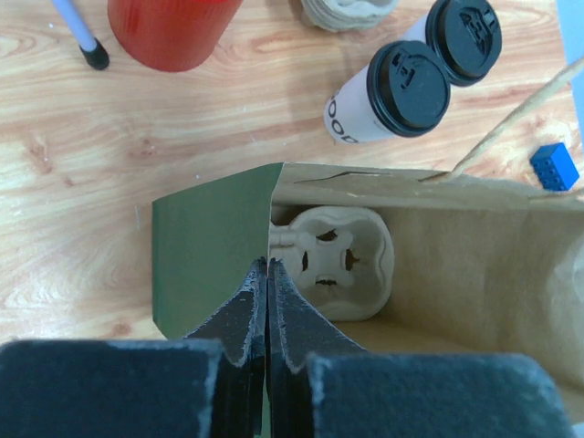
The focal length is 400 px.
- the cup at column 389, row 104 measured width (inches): 3.2
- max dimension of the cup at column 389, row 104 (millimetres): 115
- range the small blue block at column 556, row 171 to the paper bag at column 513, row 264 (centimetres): 41.0
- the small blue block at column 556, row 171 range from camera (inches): 22.8
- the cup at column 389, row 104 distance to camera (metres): 0.348
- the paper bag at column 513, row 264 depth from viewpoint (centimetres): 27.3
